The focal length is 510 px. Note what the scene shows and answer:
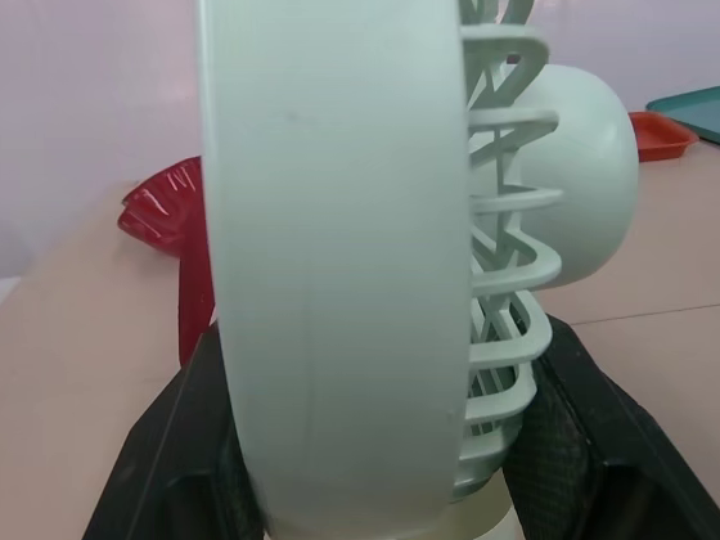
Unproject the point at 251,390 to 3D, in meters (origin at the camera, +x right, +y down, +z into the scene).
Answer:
(-0.012, 0.013, 0.055)

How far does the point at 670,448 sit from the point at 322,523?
1.73 inches

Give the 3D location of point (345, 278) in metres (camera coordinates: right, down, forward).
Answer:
(-0.002, 0.001, 0.056)

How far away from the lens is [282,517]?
6.3 cm

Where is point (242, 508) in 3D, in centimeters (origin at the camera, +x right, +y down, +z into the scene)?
(-1.4, 2.9, 6.0)

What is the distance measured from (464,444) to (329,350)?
0.027 m

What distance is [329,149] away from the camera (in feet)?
0.185

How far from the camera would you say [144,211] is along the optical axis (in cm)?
46.7

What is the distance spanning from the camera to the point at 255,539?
0.214 feet

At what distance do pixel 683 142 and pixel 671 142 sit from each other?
0.047 ft

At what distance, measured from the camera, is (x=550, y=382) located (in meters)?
0.065

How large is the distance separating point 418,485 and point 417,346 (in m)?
0.019

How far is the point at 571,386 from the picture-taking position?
0.064 m

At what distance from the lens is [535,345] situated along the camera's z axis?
0.065 m

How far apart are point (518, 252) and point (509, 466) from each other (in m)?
0.033

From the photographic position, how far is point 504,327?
0.070 meters

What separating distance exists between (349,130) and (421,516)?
0.049 m

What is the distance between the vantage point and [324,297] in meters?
0.056
